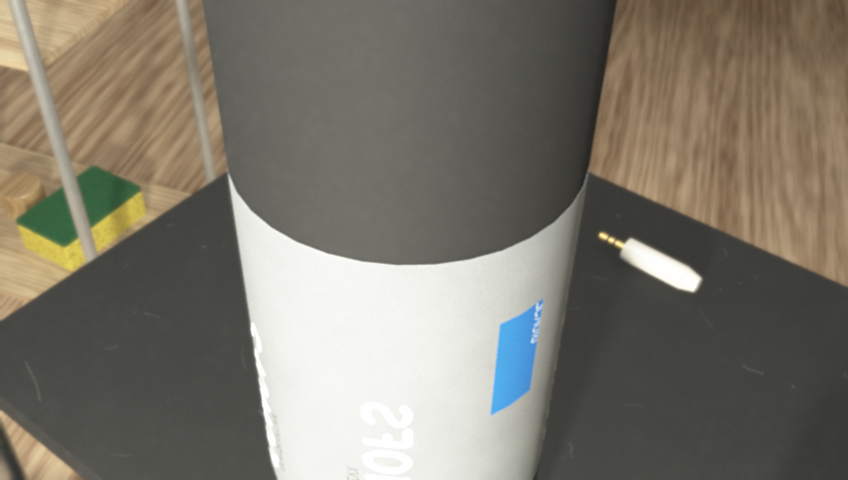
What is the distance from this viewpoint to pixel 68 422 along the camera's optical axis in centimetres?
35.8

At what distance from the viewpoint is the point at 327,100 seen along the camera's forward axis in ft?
0.577

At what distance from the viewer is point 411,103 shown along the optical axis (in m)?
0.173

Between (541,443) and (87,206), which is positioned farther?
(87,206)

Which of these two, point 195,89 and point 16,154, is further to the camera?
point 16,154

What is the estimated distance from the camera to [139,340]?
0.389m

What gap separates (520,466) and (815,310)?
19.7 centimetres

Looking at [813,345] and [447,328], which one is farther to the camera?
[813,345]

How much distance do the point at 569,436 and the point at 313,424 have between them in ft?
0.459

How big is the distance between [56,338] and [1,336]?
2.3cm

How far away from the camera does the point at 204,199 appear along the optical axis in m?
0.456

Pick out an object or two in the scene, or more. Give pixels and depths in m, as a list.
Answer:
- plug (655, 263): 0.416 m

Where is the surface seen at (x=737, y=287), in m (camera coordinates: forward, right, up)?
(0.418, 0.138, -0.021)

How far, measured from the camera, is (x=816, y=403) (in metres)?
0.371

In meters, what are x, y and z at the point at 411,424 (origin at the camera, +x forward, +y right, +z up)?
(0.237, -0.003, -0.046)

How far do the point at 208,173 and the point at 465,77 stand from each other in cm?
76.2

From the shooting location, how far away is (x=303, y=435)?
25.5 centimetres

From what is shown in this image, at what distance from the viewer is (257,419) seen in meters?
0.361
